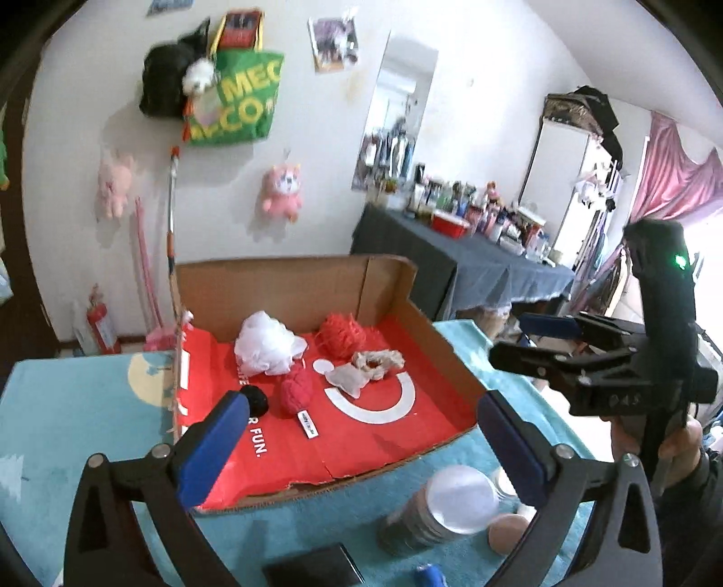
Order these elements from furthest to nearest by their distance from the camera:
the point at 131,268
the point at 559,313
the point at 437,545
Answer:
1. the point at 559,313
2. the point at 131,268
3. the point at 437,545

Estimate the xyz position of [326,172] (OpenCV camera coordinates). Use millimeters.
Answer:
(-162, -639, 1135)

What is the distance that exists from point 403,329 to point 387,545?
0.344 m

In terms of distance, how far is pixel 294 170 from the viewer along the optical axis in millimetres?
1035

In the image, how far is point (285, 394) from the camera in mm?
303

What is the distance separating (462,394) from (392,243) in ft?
2.860

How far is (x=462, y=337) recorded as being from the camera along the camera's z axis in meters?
0.551

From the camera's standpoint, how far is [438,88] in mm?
1039

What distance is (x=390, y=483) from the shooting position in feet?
0.894

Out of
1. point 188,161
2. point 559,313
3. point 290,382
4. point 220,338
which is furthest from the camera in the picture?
point 559,313

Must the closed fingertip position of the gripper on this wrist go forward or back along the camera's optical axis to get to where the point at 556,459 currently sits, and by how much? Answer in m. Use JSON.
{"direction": "back", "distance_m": 0.073}

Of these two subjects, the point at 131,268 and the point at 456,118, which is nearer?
the point at 131,268

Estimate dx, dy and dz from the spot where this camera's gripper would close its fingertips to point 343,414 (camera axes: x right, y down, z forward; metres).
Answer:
(-0.024, 0.095, 0.207)

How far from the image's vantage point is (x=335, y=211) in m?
1.272

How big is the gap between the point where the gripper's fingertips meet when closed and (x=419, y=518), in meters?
0.120

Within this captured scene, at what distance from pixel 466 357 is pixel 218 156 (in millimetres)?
1135

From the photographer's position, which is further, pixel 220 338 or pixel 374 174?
pixel 374 174

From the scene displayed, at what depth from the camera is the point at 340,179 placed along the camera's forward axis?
3.880 ft

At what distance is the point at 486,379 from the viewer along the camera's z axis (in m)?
0.456

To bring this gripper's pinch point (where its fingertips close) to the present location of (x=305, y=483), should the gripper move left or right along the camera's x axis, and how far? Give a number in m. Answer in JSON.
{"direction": "left", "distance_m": 0.056}

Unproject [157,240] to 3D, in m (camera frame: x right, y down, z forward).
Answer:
(-0.902, -0.318, 0.944)

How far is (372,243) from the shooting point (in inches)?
49.93

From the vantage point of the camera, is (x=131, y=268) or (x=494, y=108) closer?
(x=131, y=268)

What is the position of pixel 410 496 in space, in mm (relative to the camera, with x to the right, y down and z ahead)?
(54, 207, 260)

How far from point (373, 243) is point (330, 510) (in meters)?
1.156

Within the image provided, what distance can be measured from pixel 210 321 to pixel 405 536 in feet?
1.178

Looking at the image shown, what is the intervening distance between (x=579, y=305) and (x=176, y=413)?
9.184 feet
